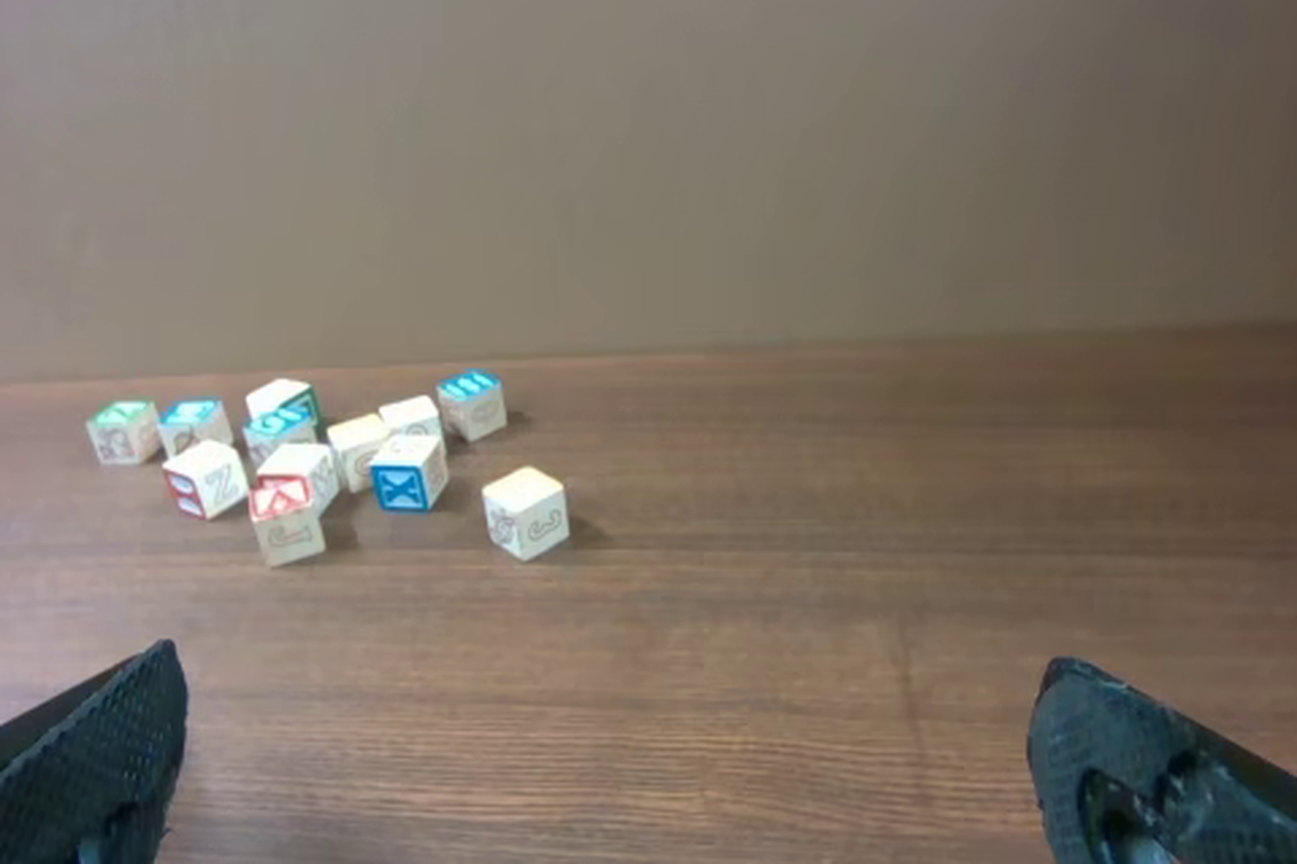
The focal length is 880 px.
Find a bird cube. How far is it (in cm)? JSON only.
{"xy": [204, 472], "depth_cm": 47.3}
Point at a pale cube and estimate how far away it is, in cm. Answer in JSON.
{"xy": [356, 437], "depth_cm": 48.6}
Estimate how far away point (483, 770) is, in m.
0.310
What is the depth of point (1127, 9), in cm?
50.7
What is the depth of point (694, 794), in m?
0.294
